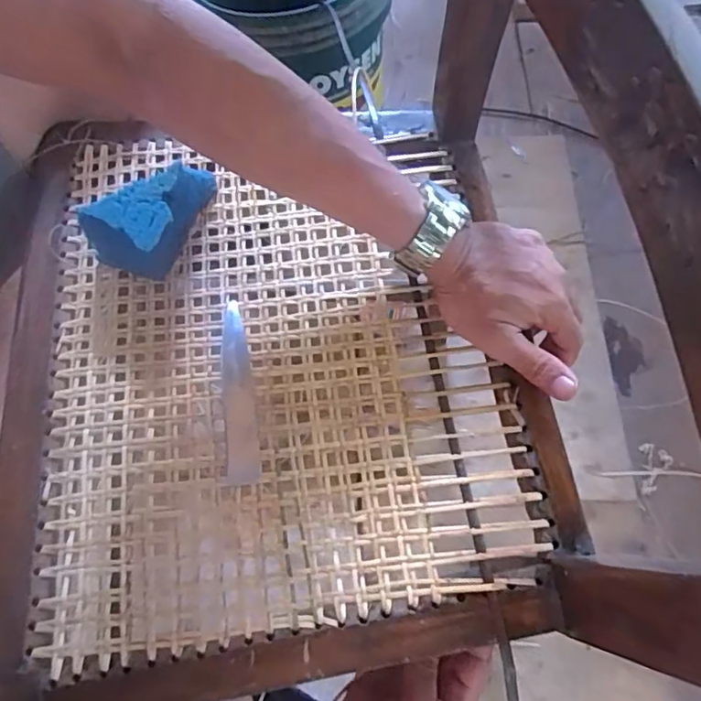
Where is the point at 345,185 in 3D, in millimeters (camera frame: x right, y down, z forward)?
(-3, -108, 362)

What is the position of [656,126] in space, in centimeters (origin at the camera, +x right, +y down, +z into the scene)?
(13.3, -9.7, 24.0)

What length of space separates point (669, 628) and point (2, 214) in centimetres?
59.3

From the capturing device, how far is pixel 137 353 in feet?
1.39

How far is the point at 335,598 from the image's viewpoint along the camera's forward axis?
0.35 metres

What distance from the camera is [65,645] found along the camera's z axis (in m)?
0.35

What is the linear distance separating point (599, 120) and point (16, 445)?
428mm

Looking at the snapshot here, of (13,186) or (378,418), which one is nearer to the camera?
(378,418)

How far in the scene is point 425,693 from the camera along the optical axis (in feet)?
1.18

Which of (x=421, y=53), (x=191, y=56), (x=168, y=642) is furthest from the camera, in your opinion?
(x=421, y=53)

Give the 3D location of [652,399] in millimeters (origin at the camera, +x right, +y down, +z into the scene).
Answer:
(452, 73, 828)

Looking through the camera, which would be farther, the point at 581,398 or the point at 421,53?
the point at 421,53

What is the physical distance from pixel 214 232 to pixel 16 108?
0.22m

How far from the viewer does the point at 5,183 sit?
506 millimetres

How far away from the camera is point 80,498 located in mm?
384

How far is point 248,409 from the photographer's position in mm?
403

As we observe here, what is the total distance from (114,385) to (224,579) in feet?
0.54

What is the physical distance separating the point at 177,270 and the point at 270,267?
0.247ft

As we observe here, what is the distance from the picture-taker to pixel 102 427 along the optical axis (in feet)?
1.32

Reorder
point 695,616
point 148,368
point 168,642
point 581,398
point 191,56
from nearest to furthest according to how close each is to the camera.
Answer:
point 695,616, point 191,56, point 168,642, point 148,368, point 581,398

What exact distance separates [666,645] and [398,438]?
193 mm

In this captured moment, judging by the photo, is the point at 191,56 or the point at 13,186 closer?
the point at 191,56

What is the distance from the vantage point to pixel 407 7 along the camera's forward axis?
123.3 cm
